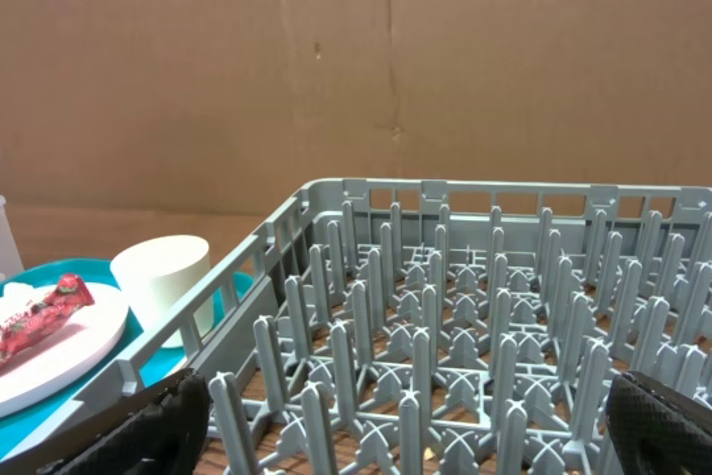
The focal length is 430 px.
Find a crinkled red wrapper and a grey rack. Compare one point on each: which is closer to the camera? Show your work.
Crinkled red wrapper: at (25, 329), depth: about 35.3 cm
Grey rack: at (521, 304), depth: about 40.5 cm
Depths: 35.3 < 40.5
Closer to the camera: crinkled red wrapper
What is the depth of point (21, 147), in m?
0.719
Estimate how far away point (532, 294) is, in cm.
44.4
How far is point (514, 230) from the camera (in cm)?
48.5
